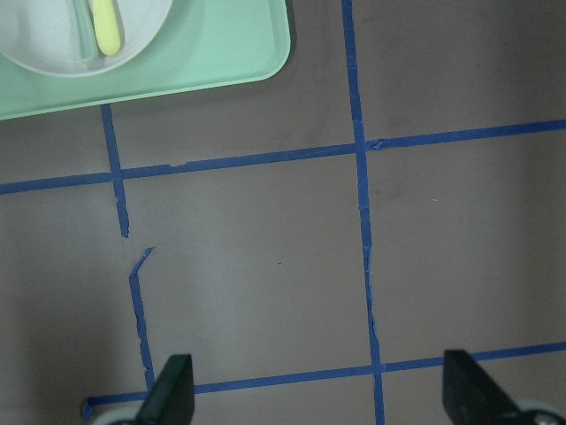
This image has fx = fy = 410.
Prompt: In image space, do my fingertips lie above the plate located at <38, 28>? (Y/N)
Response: N.

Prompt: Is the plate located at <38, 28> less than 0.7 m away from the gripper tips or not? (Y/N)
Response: Y.

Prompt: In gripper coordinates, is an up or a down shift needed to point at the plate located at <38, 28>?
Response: Up.

